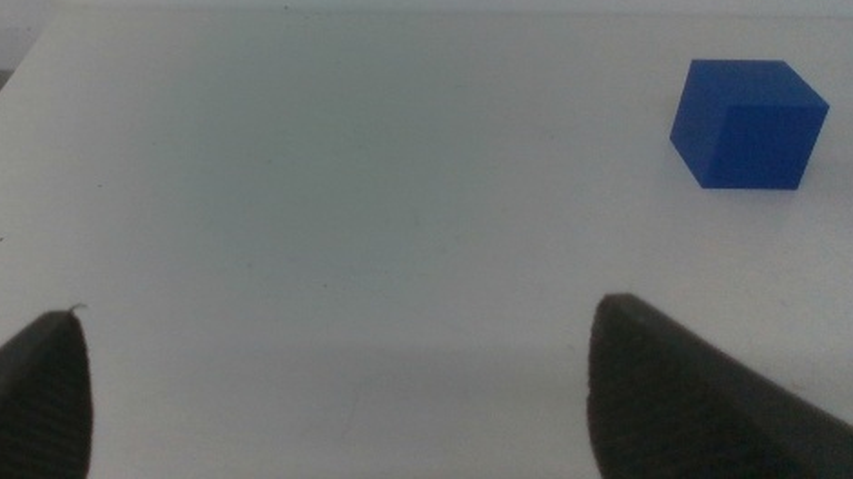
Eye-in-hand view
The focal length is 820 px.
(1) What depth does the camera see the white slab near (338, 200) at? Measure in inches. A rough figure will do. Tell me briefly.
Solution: Estimated at 16 inches.
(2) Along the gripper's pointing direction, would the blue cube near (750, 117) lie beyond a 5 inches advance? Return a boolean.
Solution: true
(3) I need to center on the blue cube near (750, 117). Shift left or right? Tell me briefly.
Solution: Looks like right.
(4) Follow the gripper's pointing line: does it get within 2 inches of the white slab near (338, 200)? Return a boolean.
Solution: false
